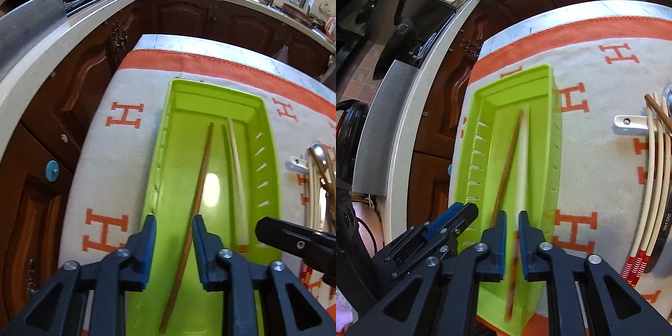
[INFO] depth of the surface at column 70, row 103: 28.9 centimeters.
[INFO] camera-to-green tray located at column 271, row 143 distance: 15.5 centimeters.
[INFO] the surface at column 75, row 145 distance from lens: 32.5 centimeters.
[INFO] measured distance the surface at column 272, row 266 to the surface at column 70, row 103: 37.6 centimeters.
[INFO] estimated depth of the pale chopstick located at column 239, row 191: 17.4 centimeters.
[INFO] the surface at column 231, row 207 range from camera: 17.2 centimeters.
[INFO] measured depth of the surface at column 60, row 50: 18.0 centimeters.
